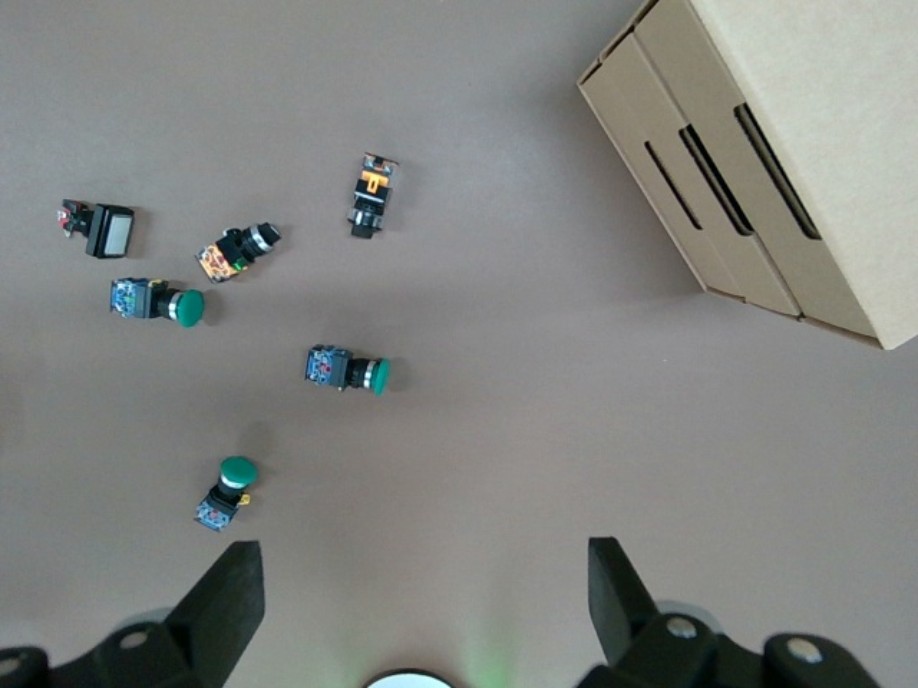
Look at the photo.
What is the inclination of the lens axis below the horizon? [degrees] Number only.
77
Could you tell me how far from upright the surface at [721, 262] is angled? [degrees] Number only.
1
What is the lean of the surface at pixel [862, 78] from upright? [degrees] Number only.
89
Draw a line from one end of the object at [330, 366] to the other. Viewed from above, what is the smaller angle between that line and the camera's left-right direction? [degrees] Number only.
10
